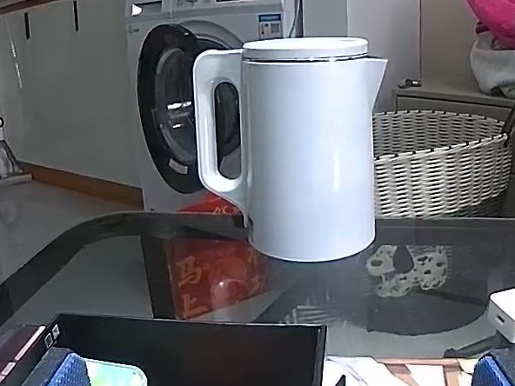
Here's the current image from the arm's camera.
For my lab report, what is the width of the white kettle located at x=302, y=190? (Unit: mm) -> Just about 194 mm.
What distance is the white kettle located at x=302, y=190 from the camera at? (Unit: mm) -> The camera is 541 mm from the white kettle located at x=302, y=190.
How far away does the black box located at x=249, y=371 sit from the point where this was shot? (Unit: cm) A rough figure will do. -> I'd say 32 cm.
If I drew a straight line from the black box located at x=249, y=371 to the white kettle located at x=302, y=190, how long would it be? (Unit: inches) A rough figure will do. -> roughly 10 in
